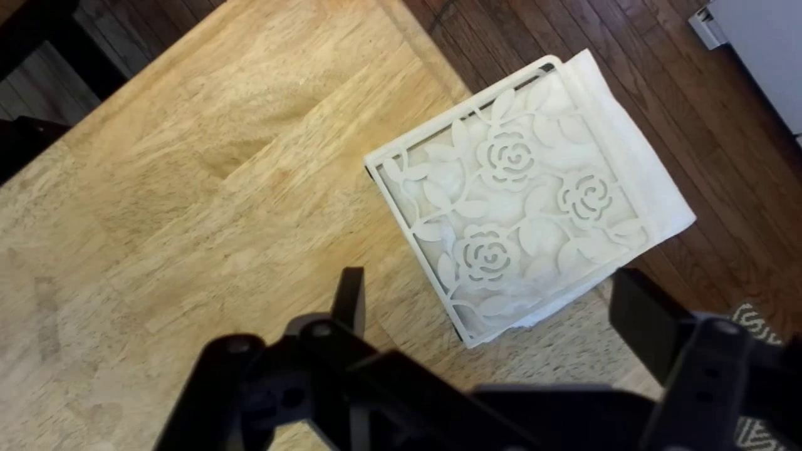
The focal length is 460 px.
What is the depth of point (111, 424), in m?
0.379
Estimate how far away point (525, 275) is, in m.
0.329
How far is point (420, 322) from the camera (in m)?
0.372
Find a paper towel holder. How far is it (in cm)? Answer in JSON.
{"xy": [513, 212], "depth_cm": 32.9}
